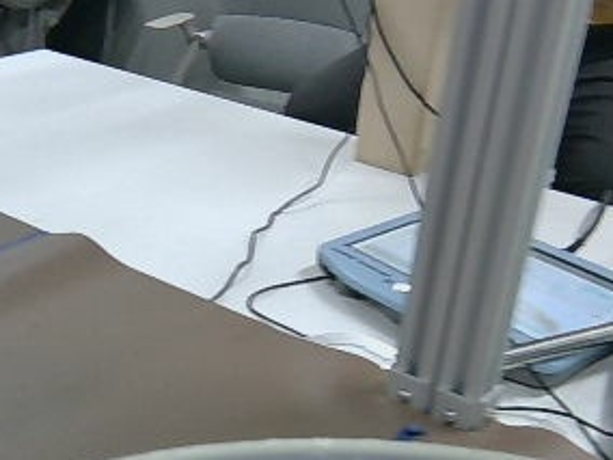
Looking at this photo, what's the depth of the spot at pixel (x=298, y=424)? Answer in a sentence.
The estimated depth of the spot at pixel (x=298, y=424) from the camera is 24.5 inches.
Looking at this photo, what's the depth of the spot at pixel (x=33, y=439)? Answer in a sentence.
The estimated depth of the spot at pixel (x=33, y=439) from the camera is 23.1 inches.
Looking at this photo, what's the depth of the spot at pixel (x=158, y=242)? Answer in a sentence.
The estimated depth of the spot at pixel (x=158, y=242) from the camera is 43.6 inches.
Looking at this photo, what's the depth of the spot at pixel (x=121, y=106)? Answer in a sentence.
The estimated depth of the spot at pixel (x=121, y=106) from the camera is 60.8 inches.
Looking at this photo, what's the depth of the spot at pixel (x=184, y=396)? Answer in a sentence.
The estimated depth of the spot at pixel (x=184, y=396) from the camera is 25.3 inches.
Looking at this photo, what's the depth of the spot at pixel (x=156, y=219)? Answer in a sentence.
The estimated depth of the spot at pixel (x=156, y=219) from the camera is 45.7 inches.
